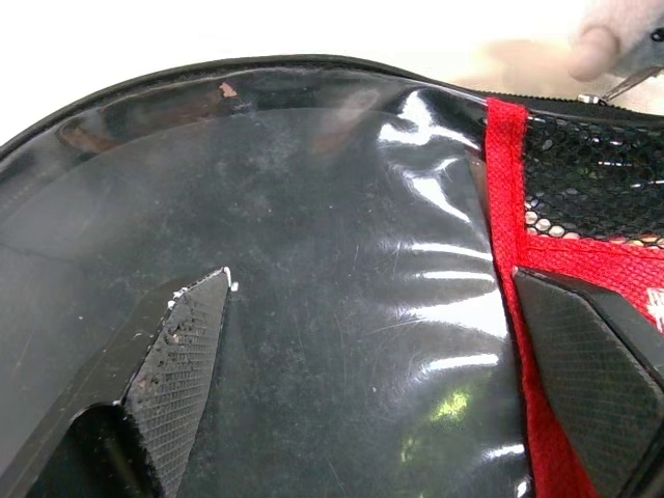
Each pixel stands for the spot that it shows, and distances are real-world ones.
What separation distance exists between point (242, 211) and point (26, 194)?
0.210 feet

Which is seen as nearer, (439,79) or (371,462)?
(371,462)

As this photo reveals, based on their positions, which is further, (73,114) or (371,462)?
(73,114)

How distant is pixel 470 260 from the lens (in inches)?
4.27

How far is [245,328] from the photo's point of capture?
0.336 ft

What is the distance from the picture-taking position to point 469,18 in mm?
190

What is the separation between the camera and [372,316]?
103mm

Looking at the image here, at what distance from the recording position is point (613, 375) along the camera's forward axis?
2.59 inches

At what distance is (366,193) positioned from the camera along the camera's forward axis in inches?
4.61

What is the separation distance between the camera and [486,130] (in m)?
0.118

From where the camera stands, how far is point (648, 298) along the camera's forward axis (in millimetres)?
99

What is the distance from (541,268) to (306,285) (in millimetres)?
61

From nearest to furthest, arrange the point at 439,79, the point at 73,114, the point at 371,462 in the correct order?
the point at 371,462 < the point at 73,114 < the point at 439,79

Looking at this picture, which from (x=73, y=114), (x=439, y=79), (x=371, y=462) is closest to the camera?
(x=371, y=462)

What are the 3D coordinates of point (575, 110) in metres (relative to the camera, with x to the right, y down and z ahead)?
(0.070, -0.040, 0.116)

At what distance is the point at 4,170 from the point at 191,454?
0.309 feet

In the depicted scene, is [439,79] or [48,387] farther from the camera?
[439,79]

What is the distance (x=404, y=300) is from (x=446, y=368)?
1.9cm

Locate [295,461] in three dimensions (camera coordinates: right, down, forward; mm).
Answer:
(-8, 47, 90)

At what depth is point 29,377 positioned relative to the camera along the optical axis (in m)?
0.096

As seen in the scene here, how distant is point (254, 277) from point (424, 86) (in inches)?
2.93

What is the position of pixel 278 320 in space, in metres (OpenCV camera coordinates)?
(-0.014, 0.018, 0.103)

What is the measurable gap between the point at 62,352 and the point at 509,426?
10.7 centimetres
